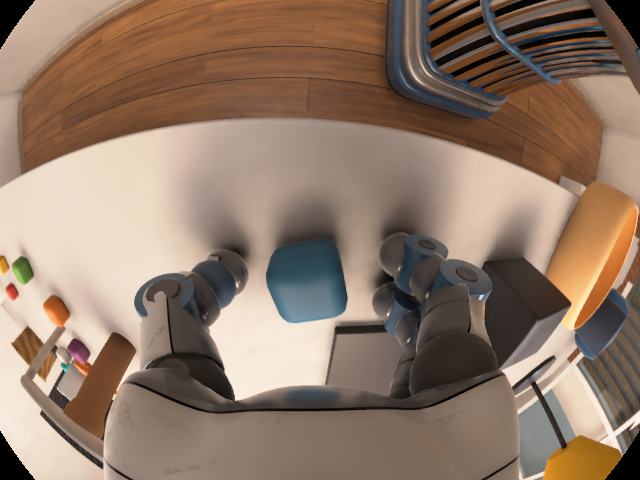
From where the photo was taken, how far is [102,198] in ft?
0.306

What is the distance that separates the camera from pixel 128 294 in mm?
129

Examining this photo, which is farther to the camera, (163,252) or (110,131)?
(110,131)

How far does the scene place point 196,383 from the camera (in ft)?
0.125

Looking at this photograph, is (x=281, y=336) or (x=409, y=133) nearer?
(x=409, y=133)

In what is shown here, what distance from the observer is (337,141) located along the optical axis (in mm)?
91

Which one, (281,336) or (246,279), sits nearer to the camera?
(246,279)

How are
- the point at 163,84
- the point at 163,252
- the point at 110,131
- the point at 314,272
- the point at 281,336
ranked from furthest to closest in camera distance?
the point at 110,131
the point at 163,84
the point at 281,336
the point at 163,252
the point at 314,272

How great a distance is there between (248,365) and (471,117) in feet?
3.262

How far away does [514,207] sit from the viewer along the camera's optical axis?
0.349 ft

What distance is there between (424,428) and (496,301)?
0.125 m

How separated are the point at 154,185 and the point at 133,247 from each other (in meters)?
0.050

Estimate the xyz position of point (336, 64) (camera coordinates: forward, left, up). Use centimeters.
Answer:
(63.2, -5.9, 62.9)

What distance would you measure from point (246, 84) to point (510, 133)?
1199 millimetres

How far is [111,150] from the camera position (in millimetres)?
81

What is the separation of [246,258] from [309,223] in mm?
40

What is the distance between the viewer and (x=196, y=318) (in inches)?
2.83

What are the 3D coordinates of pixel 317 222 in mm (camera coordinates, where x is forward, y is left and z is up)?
(108, 1, 8)

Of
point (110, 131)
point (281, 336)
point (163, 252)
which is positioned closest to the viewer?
point (163, 252)

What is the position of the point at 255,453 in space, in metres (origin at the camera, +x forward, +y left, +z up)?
(0.020, 0.009, -0.029)

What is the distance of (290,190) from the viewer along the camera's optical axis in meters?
0.100

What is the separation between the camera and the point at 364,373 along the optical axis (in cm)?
16.4

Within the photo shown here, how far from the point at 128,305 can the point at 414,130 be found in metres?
0.945
